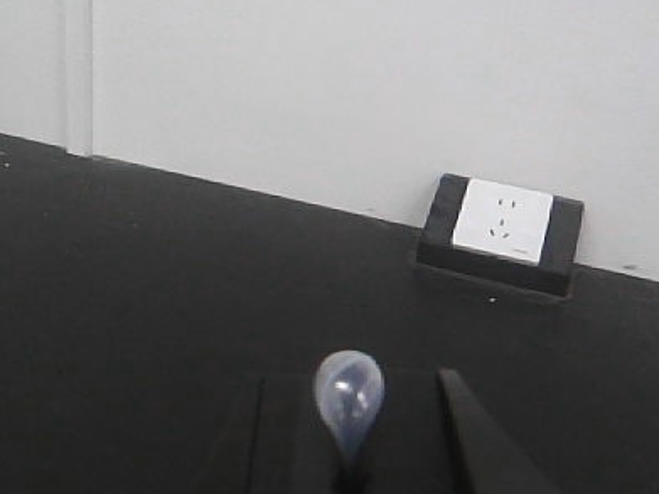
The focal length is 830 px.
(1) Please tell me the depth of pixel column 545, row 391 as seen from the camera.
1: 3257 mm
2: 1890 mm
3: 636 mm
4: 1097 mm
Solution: 3
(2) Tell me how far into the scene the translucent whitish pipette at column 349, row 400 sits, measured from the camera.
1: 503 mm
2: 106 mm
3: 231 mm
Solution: 2
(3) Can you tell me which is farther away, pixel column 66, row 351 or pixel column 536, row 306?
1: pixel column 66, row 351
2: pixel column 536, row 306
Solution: 2
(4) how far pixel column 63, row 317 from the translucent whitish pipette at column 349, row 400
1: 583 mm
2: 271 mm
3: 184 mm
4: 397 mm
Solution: 1
